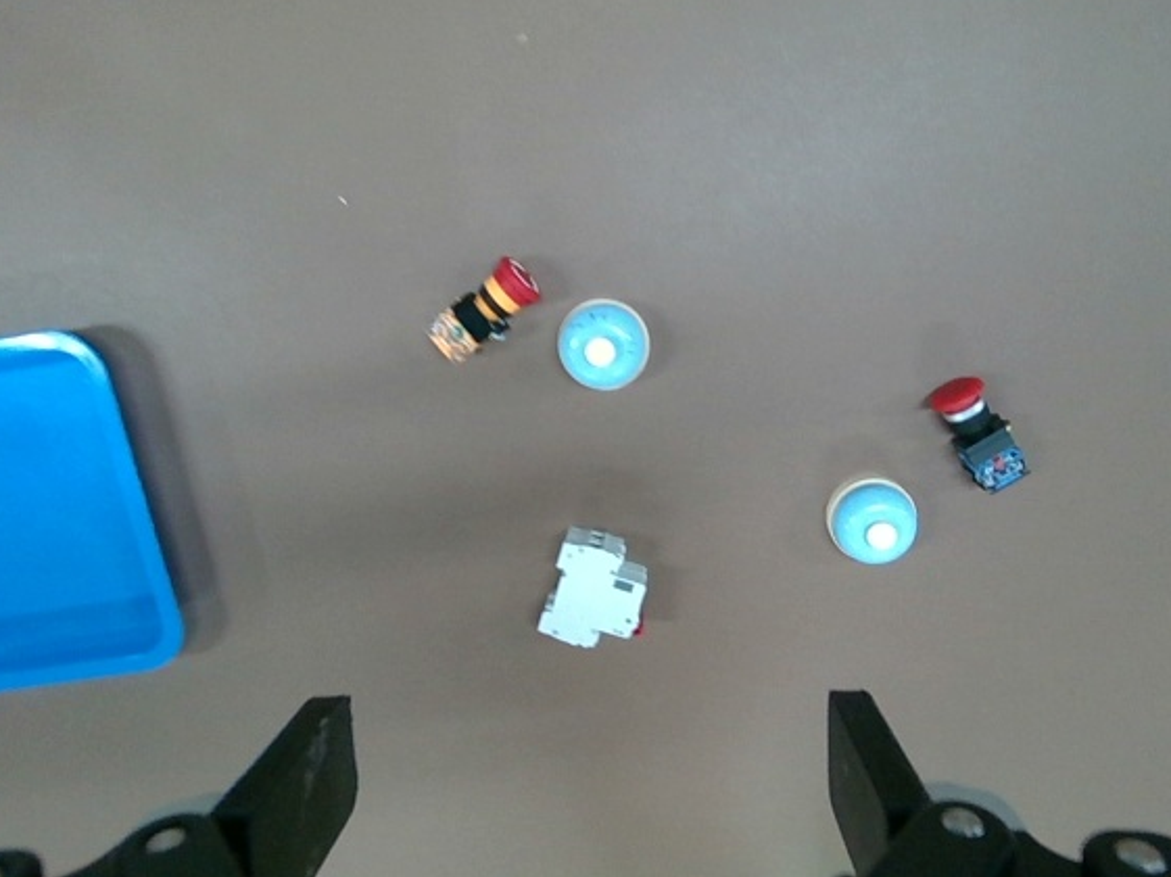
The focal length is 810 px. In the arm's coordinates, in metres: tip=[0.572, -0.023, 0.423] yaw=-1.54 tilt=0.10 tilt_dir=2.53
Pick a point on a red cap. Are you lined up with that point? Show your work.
Red cap: pixel (516, 280)
Going straight down, the gripper lands at: (659, 379)
Error right in the picture ≈ -0.094 m
Error up in the picture ≈ 0.073 m
Picture right, in the arm's axes = (cos(yaw), sin(yaw)) = (cos(-1.54), sin(-1.54)) = (0.031, -1.000)
Picture up, in the arm's axes = (-sin(yaw), cos(yaw)) = (1.000, 0.031)
Move = error right × picture right + error up × picture up = -0.094 × (0.031, -1.000) + 0.073 × (1.000, 0.031) = (0.070, 0.096) m
Target = tip + move = (0.572, -0.023) + (0.070, 0.096) = (0.642, 0.073) m
Length of the move = √(0.070² + 0.096²) = 0.119 m
Lined up (within 0.02 m)? 0.119 ≥ 0.02, so no
